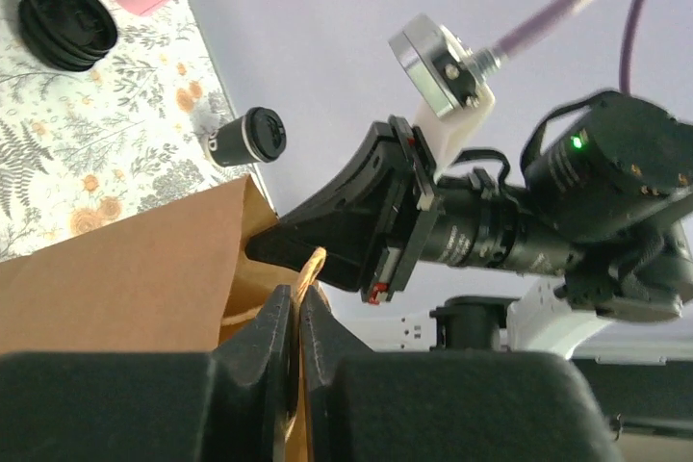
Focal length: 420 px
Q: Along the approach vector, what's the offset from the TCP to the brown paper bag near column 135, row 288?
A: It's 1.9 in.
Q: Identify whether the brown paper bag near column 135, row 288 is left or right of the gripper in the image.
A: Left, no doubt.
